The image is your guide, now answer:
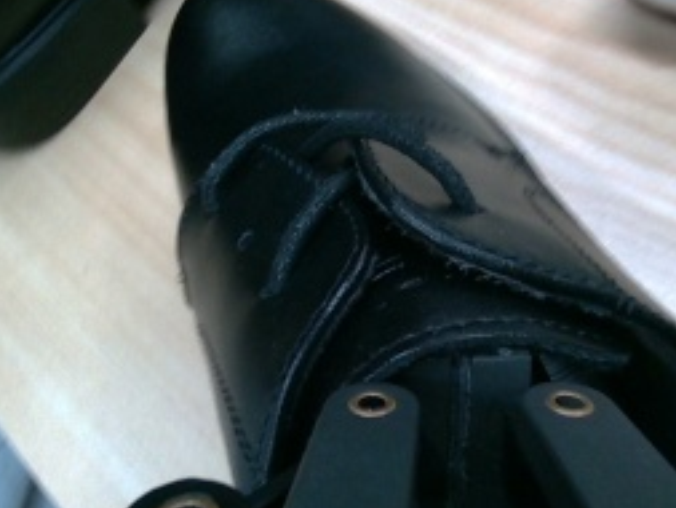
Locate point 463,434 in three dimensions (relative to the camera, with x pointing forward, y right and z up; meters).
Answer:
(0.080, 0.018, -0.026)

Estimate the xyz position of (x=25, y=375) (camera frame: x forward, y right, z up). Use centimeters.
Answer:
(22.8, -11.7, -4.6)

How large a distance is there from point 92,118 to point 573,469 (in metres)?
0.258

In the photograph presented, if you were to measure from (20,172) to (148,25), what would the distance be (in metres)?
0.087

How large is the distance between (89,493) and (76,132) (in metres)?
0.152

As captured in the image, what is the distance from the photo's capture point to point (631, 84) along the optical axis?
0.620ft

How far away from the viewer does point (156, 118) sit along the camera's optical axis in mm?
253

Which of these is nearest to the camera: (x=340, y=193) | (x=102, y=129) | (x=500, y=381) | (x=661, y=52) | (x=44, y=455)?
(x=500, y=381)

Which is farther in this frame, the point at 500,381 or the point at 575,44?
the point at 575,44

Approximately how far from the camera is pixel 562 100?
195 millimetres

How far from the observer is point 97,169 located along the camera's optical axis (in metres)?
0.254

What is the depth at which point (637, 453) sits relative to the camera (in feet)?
0.195

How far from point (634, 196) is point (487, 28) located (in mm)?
86

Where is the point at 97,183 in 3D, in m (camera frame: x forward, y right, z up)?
(0.251, -0.099, 0.029)

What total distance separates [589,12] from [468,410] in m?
0.180

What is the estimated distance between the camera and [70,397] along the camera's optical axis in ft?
0.715

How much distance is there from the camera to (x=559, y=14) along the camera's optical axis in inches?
8.19

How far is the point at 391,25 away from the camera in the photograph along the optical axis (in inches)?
9.08

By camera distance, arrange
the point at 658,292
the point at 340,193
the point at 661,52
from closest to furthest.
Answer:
the point at 340,193, the point at 658,292, the point at 661,52

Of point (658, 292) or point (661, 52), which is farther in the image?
point (661, 52)

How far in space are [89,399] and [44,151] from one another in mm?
118

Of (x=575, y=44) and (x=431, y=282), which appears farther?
(x=575, y=44)

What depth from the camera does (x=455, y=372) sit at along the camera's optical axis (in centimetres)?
8.1
